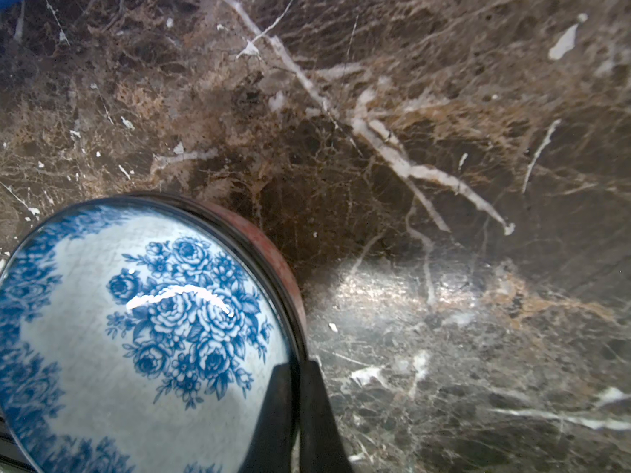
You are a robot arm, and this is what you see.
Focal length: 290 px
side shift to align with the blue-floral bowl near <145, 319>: left: 0.074 m
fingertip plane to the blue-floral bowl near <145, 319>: 0.045 m
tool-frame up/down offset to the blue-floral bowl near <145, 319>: down: 0.020 m
